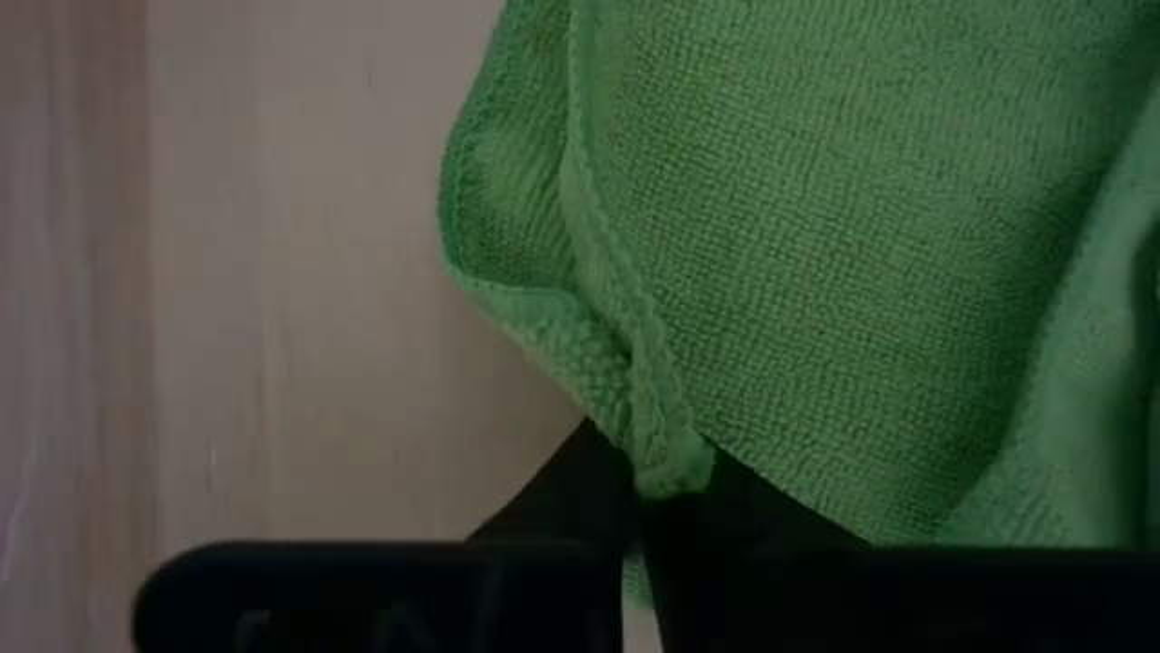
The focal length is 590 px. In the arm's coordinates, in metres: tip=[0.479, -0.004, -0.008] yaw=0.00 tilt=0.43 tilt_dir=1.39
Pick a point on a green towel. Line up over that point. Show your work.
Green towel: at (800, 220)
Going straight down, the gripper lands at: (638, 435)
Offset right in the picture: about 0.028 m
Offset up in the picture: about 0.038 m
Picture right, in the arm's axes = (cos(yaw), sin(yaw)) = (cos(0.00), sin(0.00)) = (1.000, 0.000)
Picture up, in the arm's axes = (-sin(yaw), cos(yaw)) = (0.000, 1.000)
Move = offset right * picture right + offset up * picture up = 0.028 * (1.000, 0.000) + 0.038 * (0.000, 1.000) = (0.028, 0.038) m
New position = tip + move = (0.479, -0.004) + (0.028, 0.038) = (0.507, 0.034) m
Distance to move = sqrt(0.028^2 + 0.038^2) = 0.047 m
Lined up to begin with (within 0.02 m)? 0.047 >= 0.02, so no
